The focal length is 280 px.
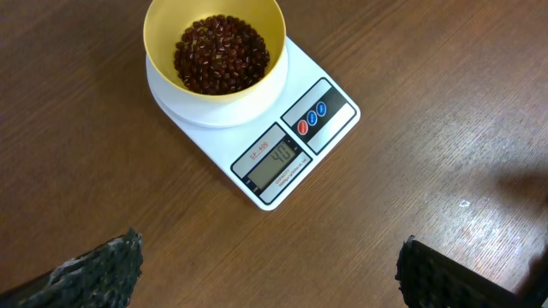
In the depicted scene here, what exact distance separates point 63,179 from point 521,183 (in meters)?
0.509

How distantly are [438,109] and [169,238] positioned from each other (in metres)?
0.337

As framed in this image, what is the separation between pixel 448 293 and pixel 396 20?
357 mm

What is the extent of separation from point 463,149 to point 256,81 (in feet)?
0.830

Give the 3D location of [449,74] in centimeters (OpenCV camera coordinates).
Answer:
(21.4, -9.8, 33.8)

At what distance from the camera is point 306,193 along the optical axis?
30.1 cm

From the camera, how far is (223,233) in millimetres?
288

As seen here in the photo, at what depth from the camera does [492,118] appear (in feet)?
1.089

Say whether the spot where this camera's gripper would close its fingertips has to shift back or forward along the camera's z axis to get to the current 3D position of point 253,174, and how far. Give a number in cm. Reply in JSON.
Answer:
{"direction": "forward", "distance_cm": 18.6}

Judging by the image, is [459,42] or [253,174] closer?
[253,174]

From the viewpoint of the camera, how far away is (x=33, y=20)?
316 millimetres

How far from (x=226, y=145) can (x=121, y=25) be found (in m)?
0.197

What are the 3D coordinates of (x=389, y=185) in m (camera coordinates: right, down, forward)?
(0.128, 0.034, 0.309)

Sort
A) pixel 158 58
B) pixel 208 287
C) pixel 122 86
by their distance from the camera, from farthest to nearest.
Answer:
pixel 122 86 → pixel 208 287 → pixel 158 58

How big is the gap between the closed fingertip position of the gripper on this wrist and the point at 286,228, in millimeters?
203

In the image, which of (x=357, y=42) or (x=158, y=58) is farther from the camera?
(x=357, y=42)

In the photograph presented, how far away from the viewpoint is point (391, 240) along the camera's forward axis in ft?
0.979

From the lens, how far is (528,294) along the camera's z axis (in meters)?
0.299

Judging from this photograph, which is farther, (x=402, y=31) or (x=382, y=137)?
(x=402, y=31)

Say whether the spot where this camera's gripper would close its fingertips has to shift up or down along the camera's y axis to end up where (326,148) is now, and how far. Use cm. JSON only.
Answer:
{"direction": "up", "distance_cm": 4.0}

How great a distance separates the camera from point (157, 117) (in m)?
0.305

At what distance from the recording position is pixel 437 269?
78mm

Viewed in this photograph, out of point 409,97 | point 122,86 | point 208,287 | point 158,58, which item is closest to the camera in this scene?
point 158,58

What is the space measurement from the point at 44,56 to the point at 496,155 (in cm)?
53.1

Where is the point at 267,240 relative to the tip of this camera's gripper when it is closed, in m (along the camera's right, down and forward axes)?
(-0.006, 0.056, 0.195)

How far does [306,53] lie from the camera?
1.081 feet

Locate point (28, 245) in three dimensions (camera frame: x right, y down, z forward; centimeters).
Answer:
(-24.5, 9.0, 27.4)
